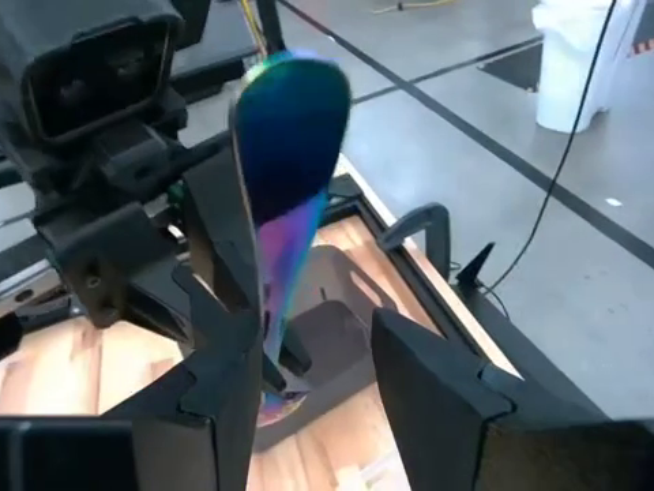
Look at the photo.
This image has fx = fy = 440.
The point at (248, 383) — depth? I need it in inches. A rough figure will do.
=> The point at (248, 383) sits about 3 inches away.
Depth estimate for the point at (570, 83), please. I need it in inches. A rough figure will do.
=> 80 inches or so.
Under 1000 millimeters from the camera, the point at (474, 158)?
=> no
